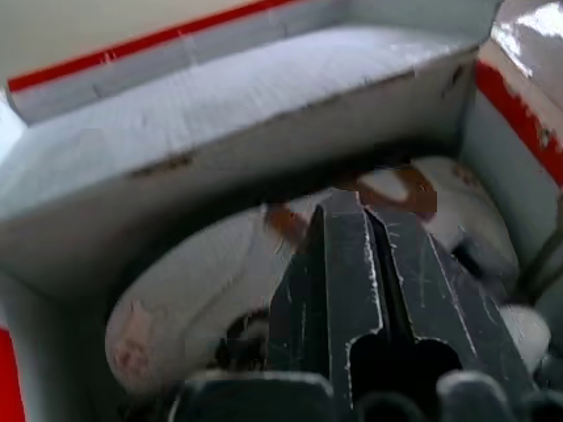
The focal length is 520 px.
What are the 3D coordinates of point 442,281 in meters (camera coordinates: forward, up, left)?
(0.070, -0.010, -0.022)

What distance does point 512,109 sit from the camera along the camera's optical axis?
0.532 ft

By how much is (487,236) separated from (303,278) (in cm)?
11.2

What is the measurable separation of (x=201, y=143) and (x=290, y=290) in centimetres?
10.4

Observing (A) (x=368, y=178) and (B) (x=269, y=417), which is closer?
(B) (x=269, y=417)

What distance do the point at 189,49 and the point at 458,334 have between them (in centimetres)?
18.9

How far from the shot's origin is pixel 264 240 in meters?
0.161

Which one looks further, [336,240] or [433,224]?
[433,224]

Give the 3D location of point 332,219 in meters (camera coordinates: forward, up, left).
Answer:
(0.081, -0.001, -0.008)

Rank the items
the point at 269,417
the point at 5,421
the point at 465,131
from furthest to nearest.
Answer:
the point at 465,131 > the point at 5,421 > the point at 269,417

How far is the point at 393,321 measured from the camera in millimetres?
65

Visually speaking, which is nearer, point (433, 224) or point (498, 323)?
point (498, 323)

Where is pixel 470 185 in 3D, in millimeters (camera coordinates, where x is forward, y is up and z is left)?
(173, 9, -65)

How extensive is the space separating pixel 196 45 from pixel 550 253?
16.0 cm

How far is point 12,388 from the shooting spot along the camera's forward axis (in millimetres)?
140

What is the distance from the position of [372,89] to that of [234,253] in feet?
0.228

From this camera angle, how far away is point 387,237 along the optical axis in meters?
0.078

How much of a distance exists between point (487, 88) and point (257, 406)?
150mm

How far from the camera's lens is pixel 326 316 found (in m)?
0.064

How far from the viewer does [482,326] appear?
0.208ft

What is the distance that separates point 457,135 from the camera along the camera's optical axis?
198 millimetres

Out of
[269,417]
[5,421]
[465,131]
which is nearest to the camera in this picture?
[269,417]

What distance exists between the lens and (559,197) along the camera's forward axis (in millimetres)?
148
